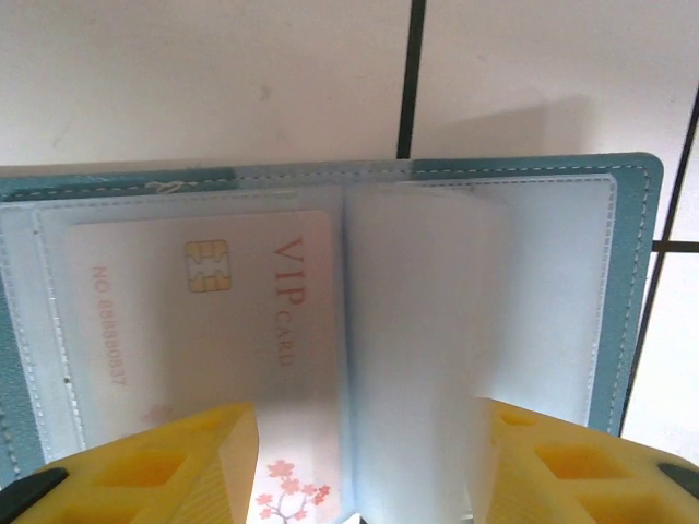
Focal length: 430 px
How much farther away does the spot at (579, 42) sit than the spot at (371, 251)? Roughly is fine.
2 centimetres
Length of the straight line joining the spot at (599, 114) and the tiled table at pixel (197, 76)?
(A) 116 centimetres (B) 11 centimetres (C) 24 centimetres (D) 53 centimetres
B
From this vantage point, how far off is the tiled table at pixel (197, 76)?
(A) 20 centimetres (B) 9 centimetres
B
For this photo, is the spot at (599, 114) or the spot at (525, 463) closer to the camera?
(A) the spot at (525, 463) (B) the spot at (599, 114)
A
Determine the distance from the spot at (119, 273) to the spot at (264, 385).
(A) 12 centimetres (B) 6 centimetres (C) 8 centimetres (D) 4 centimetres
D
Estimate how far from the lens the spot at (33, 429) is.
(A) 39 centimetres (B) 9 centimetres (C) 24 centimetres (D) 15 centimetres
B
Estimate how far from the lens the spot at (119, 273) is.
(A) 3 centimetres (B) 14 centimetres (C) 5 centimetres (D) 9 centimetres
D
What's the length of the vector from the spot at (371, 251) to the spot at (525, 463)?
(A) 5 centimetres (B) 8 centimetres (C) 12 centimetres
A
